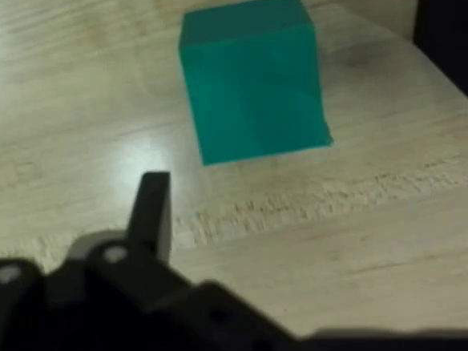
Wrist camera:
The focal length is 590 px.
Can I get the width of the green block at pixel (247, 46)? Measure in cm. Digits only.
4.3

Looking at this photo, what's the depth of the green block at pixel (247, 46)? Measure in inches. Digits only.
7.3

